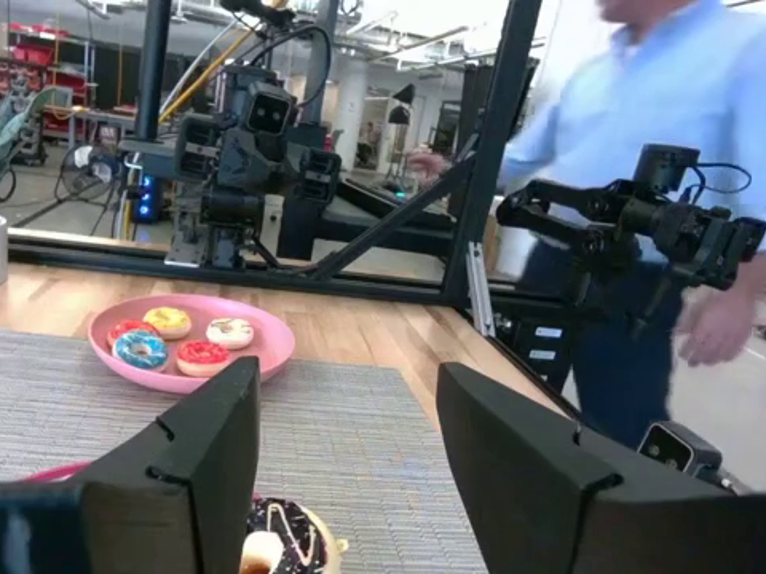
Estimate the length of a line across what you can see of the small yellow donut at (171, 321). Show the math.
Actual size ≈ 4.5 cm
Edge pixels: (147, 323), (190, 323)
Size in pixels = 190 - 147 = 43 px
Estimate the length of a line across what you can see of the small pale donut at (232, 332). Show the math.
Actual size ≈ 4.8 cm
Edge pixels: (206, 334), (252, 334)
Size in pixels = 252 - 206 = 46 px
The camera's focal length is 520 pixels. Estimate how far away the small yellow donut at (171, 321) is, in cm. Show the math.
Depth = focal length · actual size / size in pixels = 520 · 4.5 / 43 = 54.4 cm
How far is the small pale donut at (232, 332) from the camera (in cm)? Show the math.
Depth = focal length · actual size / size in pixels = 520 · 4.8 / 46 = 54.3 cm
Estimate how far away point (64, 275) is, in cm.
68.6
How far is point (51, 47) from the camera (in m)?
3.70
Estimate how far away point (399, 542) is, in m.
0.34
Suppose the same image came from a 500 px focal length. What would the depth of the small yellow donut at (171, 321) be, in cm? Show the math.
Depth = focal length · actual size / size in pixels = 500 · 4.5 / 43 = 52.3 cm
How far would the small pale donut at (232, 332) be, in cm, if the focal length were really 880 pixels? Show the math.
Depth = focal length · actual size / size in pixels = 880 · 4.8 / 46 = 91.8 cm
